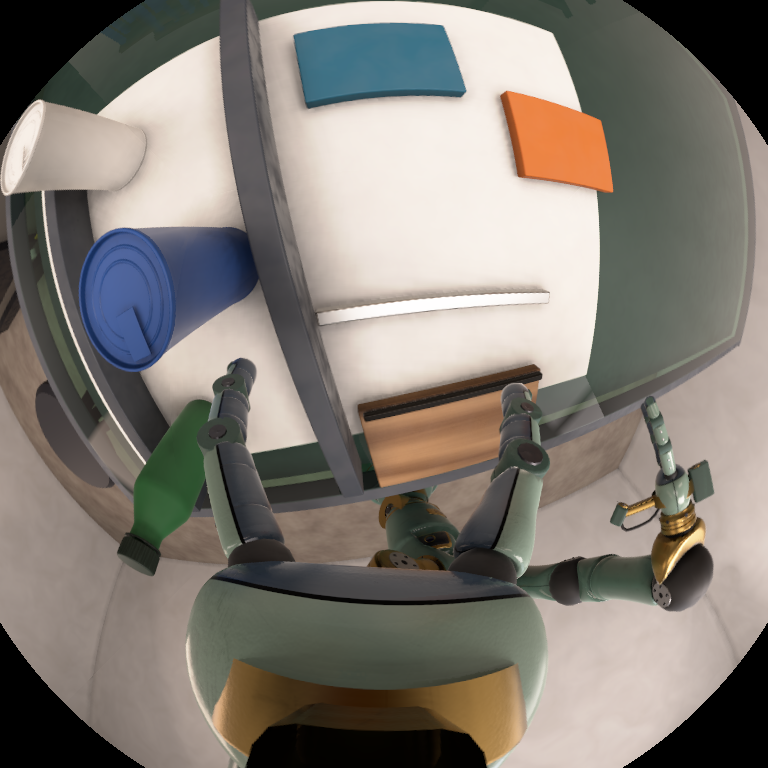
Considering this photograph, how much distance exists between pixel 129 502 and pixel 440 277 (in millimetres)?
2850

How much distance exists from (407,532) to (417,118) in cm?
65.7

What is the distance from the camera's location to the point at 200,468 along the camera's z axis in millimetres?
191

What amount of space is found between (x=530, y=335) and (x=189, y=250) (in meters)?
0.29

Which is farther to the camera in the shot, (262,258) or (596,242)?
(596,242)

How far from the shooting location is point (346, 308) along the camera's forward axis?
209 mm

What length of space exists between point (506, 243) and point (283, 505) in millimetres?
412

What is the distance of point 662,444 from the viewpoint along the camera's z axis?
12.1 centimetres

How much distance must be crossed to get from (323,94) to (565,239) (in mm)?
256

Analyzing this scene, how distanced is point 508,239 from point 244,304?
0.789 ft

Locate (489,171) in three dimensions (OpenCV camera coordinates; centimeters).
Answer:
(9.1, -18.3, 17.2)

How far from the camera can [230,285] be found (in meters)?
0.14

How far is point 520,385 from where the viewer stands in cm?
9.0

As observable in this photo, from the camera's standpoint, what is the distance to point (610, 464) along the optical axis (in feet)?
6.63

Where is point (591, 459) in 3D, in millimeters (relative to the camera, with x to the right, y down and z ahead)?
(1842, 670, 1865)

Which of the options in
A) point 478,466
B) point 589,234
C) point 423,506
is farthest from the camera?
point 423,506

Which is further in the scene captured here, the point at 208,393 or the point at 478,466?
the point at 478,466

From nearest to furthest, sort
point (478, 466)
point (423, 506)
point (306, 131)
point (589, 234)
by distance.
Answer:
1. point (306, 131)
2. point (589, 234)
3. point (478, 466)
4. point (423, 506)

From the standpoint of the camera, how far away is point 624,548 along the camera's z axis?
1.41 metres

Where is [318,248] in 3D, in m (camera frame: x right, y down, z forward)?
(-0.052, -0.108, 0.194)

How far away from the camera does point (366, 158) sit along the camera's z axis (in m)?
0.16

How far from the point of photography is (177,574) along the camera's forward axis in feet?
6.07

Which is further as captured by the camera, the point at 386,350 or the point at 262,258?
the point at 386,350
